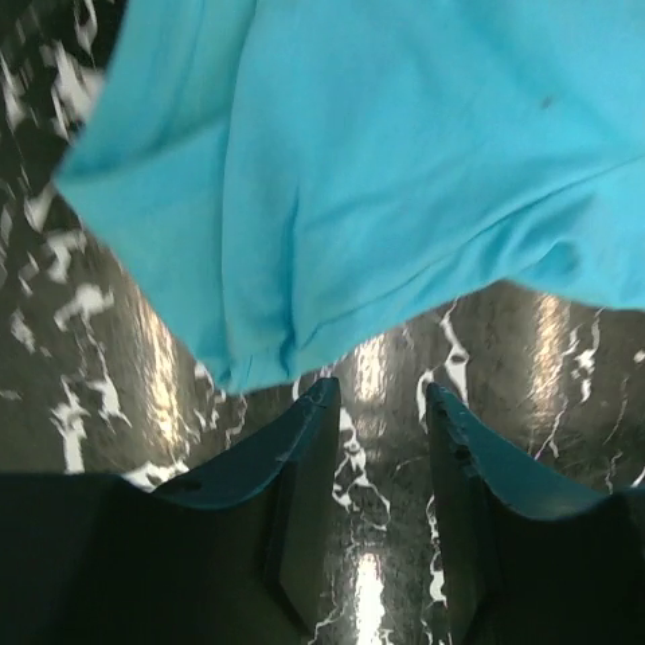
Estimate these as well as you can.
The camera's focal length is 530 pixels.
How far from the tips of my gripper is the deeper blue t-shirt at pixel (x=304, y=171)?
87 millimeters
